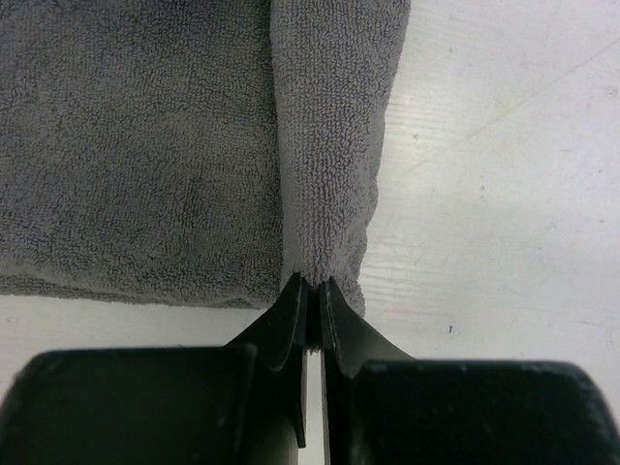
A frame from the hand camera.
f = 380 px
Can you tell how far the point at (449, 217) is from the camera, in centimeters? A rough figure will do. Roughly 20 cm from the viewpoint.
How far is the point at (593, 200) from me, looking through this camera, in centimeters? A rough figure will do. Roughly 21 cm.
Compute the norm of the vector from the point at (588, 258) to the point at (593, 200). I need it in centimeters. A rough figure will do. About 3 cm, straight-line.
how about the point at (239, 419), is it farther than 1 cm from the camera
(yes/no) yes
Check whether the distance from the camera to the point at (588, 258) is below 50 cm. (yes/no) yes
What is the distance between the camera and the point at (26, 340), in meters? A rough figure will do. Its depth is about 0.18 m.
